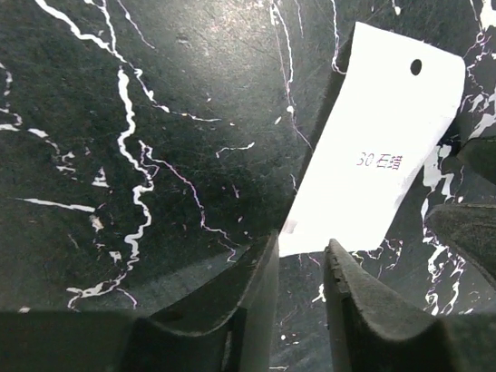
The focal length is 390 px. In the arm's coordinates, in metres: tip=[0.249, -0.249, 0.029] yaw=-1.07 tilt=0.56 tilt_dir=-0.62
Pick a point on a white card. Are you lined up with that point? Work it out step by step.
White card: pixel (395, 106)
Going straight down, the gripper lands at: (284, 223)
Gap right in the picture ≈ 0.049 m
Gap up in the picture ≈ 0.039 m
Picture right, in the arm's axes = (cos(yaw), sin(yaw)) = (cos(-1.07), sin(-1.07)) = (0.480, -0.877)
Picture up, in the arm's axes = (-sin(yaw), cos(yaw)) = (0.877, 0.480)
Move = gap right × picture right + gap up × picture up = 0.049 × (0.480, -0.877) + 0.039 × (0.877, 0.480) = (0.058, -0.024) m
New position = tip + move = (0.249, -0.249) + (0.058, -0.024) = (0.307, -0.273) m
Distance to move = √(0.058² + (-0.024)²) = 0.063 m
Lined up (within 0.02 m)? 0.063 ≥ 0.02, so no
